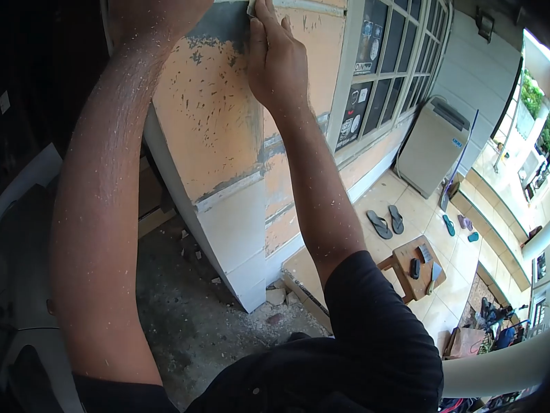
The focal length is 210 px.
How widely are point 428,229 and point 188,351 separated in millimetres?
2269

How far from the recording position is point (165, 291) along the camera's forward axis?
1.38m

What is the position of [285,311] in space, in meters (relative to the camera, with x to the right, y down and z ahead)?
(0.082, 0.769, 1.412)

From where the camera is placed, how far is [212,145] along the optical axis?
29.5 centimetres

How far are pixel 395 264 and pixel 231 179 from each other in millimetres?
936

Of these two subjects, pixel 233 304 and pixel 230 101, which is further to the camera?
pixel 233 304

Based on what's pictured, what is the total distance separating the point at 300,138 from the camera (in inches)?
9.70

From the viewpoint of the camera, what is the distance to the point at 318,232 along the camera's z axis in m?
0.32

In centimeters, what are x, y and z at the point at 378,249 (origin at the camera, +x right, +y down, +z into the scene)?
(78.4, 32.1, 144.0)

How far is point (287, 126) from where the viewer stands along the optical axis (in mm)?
242

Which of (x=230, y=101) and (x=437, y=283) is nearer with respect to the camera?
(x=230, y=101)

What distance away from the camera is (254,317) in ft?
4.51

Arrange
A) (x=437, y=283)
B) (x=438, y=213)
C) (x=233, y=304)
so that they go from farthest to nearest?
(x=438, y=213)
(x=233, y=304)
(x=437, y=283)

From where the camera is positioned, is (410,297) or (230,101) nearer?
(230,101)

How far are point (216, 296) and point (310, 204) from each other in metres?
1.41

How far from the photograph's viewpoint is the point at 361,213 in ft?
5.53

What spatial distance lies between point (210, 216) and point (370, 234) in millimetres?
1456

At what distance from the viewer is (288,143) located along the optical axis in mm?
262

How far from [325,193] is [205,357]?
1478mm

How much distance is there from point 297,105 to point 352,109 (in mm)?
605

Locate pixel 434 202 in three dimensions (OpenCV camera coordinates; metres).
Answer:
(1.687, -0.040, 1.755)

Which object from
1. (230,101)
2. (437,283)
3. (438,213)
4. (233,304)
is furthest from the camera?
(438,213)

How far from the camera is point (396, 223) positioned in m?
1.56
